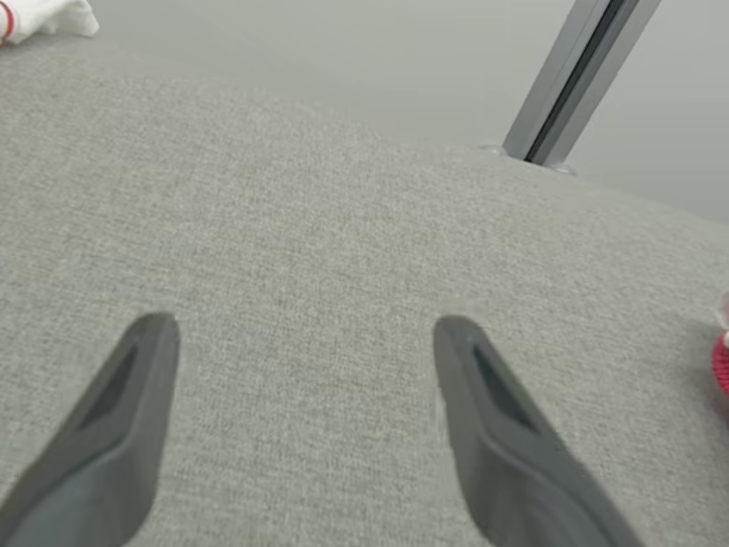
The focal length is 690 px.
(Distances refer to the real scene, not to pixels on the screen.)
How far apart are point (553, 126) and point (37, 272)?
599 mm

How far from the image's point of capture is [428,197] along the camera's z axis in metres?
0.32

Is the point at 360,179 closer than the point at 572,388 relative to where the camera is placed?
No

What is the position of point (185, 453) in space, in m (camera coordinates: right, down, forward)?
(-0.046, 0.046, 0.172)

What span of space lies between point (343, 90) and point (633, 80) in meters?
0.27

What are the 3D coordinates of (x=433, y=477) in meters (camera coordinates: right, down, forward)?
(0.019, 0.056, 0.189)

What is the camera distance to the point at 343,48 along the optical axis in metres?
0.64

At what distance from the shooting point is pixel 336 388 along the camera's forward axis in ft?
0.67

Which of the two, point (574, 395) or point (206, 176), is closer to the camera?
point (574, 395)

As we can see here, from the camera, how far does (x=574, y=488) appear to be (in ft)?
0.24

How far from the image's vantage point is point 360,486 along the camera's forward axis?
0.18m

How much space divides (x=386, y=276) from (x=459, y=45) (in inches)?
17.47

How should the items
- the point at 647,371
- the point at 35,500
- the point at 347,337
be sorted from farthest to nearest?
the point at 647,371
the point at 347,337
the point at 35,500

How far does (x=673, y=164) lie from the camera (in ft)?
2.33

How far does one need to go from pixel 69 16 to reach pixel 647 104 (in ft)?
1.73

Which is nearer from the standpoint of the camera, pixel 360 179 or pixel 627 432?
pixel 627 432

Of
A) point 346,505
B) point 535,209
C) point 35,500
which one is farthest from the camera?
point 535,209

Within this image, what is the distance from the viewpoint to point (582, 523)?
70 millimetres

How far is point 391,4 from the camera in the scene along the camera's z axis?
614 mm

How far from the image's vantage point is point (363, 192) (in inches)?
11.80

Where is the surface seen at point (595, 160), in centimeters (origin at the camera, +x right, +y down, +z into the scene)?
(23.2, -11.4, 71.1)

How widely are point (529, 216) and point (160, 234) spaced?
0.18 metres

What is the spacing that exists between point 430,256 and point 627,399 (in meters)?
0.09
